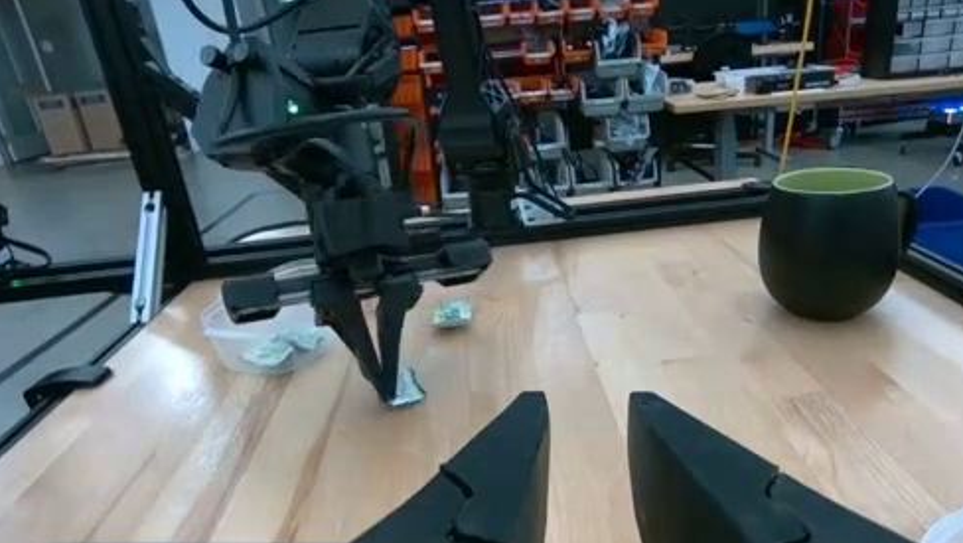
How far forward until the jaws are level with the dark green cup?
=> 35.4 cm
For alignment with the dark green cup, is a left correction of the hand required? (yes/no)
=> no
